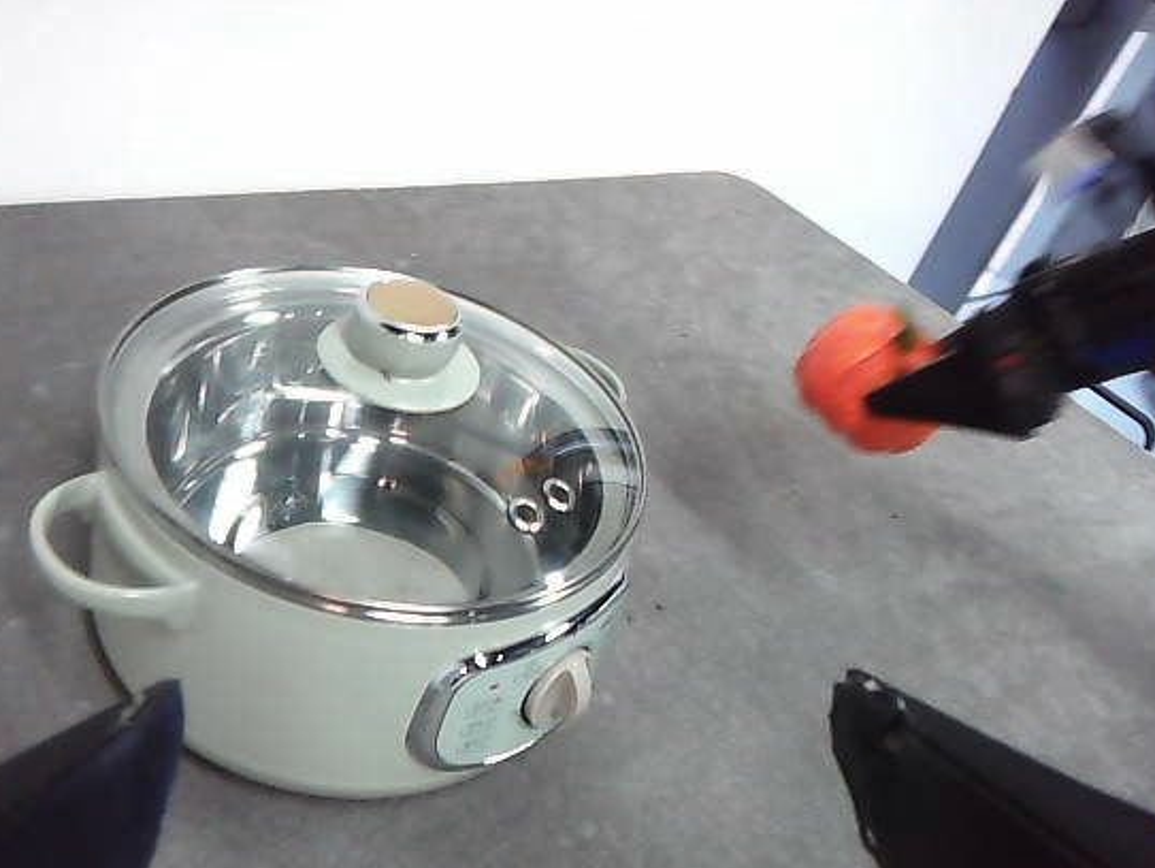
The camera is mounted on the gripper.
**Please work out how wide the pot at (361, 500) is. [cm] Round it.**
23 centimeters

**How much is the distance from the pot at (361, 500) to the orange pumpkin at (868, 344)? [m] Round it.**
0.29 meters

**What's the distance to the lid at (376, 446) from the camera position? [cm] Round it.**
53 centimeters

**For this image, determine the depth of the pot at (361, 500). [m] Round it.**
0.55 meters

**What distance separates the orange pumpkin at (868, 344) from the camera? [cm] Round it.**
51 centimeters

